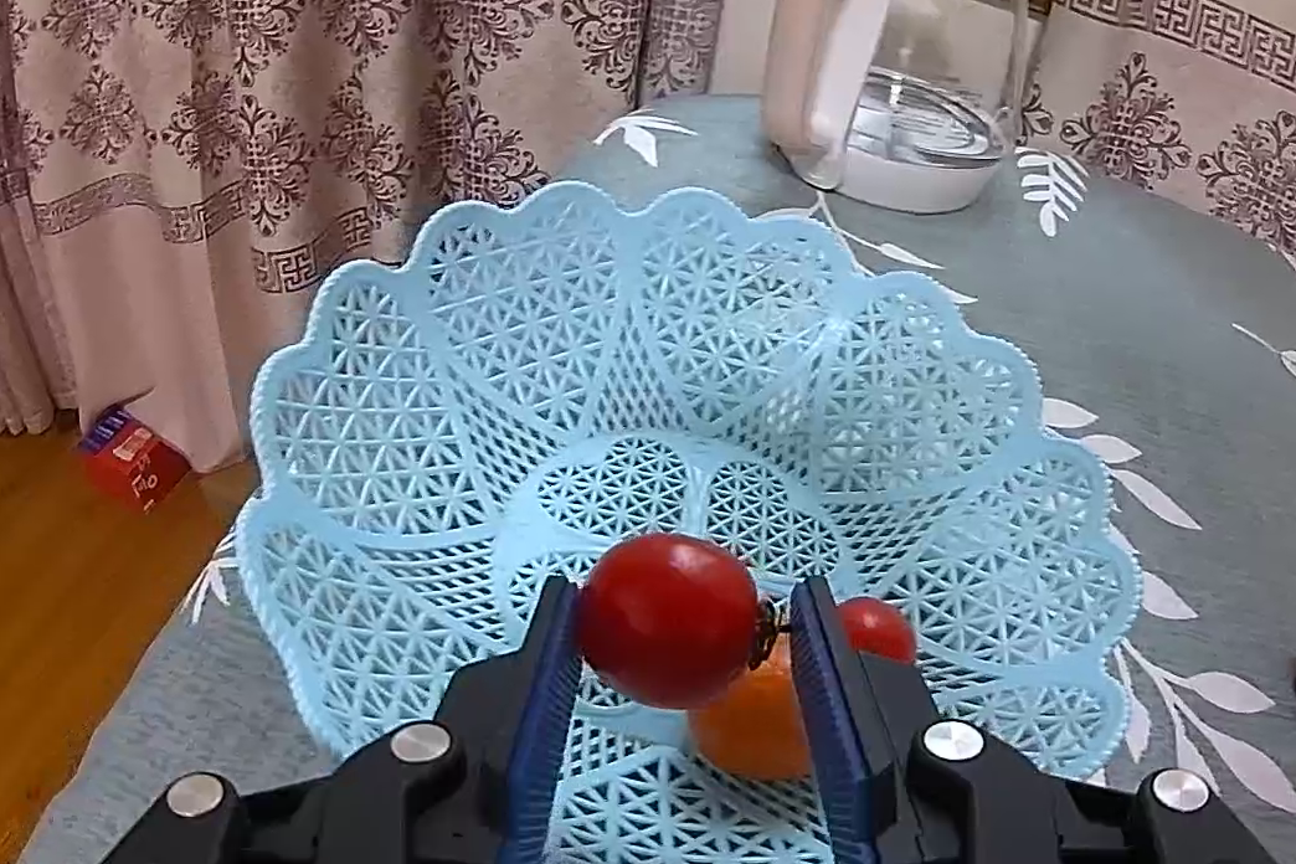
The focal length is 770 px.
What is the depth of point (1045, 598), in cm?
18.3
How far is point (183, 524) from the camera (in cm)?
101.8
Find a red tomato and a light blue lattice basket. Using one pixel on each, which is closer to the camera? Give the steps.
Red tomato: pixel (670, 606), depth ≈ 10.9 cm
Light blue lattice basket: pixel (574, 371), depth ≈ 23.6 cm
Compare the depths: 10.9 < 23.6
Answer: red tomato
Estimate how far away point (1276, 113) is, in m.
0.466
